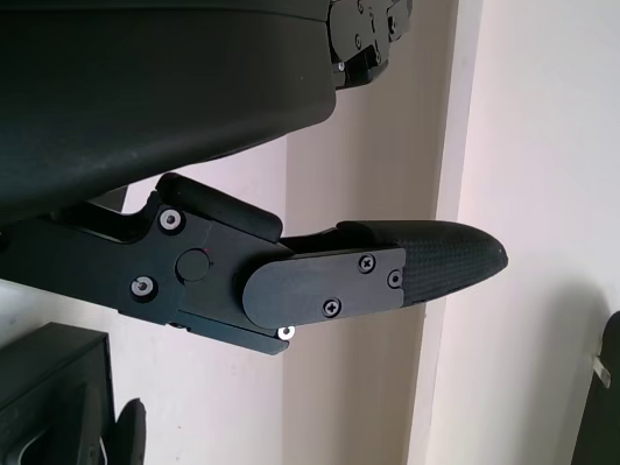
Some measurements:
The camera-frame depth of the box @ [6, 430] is 6.2 inches.
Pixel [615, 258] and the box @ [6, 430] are 27.0 inches apart.
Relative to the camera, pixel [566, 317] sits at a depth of 25.5 inches.
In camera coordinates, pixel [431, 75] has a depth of 20.9 inches.
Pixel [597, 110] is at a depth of 21.6 inches.
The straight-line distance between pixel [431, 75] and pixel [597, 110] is 8.1 inches.
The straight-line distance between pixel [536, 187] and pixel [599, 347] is 10.5 inches.
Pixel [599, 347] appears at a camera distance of 26.1 inches.
